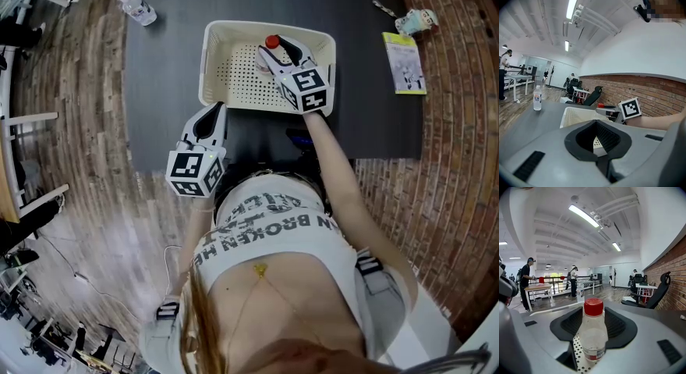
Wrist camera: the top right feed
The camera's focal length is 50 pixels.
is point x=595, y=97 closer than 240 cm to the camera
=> Yes.
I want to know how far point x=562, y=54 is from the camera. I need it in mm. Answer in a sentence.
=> In this image, the depth of point x=562, y=54 is roughly 3616 mm.
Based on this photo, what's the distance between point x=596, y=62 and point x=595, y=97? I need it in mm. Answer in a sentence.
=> The 3D distance between point x=596, y=62 and point x=595, y=97 comes to 1390 mm.
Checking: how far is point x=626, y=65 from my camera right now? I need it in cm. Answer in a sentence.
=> The depth of point x=626, y=65 is 79.9 cm.
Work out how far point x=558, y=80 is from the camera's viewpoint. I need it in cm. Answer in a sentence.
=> The depth of point x=558, y=80 is 404.0 cm.
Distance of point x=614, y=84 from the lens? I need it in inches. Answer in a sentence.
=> The z-distance from the camera to point x=614, y=84 is 45.4 in.
